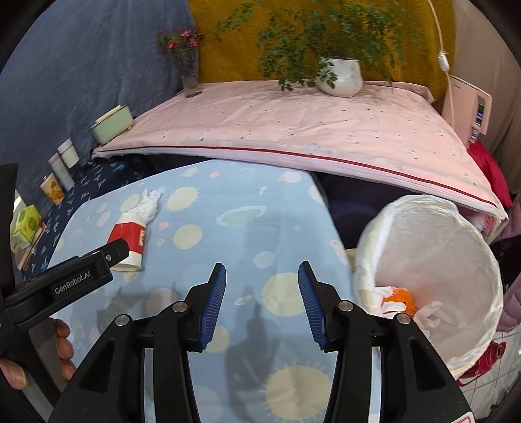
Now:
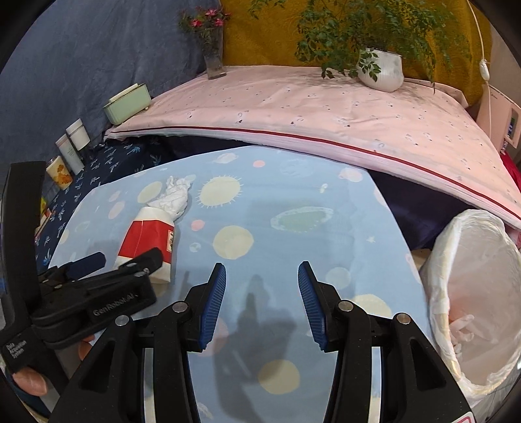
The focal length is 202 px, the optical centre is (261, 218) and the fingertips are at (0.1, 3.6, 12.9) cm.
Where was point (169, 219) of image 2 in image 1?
[142, 222]
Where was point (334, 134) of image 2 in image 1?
[275, 143]
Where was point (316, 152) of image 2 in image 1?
[261, 160]
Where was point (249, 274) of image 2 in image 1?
[196, 260]
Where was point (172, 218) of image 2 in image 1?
[145, 221]
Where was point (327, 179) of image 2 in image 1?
[267, 182]
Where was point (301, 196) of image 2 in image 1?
[243, 198]
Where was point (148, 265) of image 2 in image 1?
[111, 252]
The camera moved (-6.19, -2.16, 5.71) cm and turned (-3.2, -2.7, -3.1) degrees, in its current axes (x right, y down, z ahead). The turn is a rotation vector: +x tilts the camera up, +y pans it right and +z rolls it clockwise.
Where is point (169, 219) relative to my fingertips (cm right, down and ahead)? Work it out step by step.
Match in image 1: (142, 222)
Lens distortion: too large to triangulate
Depth ~ 22.7 cm
Right of the camera ~ -11.1 cm
Down from the camera ~ 0.1 cm
From the fingertips = (right, down, depth) - fingertips = (-11.1, 0.1, 22.7) - (0.1, 3.6, 12.9) = (-11.2, -3.5, 9.8) cm
Between the fingers? no
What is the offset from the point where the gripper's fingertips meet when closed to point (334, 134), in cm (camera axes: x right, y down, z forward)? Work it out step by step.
Match in image 1: (275, 143)
Lens distortion: too large to triangulate
Depth ~ 27.5 cm
Right of the camera ~ 11.1 cm
Down from the camera ~ -12.9 cm
From the fingertips = (right, down, depth) - fingertips = (11.1, -12.9, 27.5) - (0.1, 3.6, 12.9) = (11.0, -16.5, 14.6) cm
Between the fingers? no
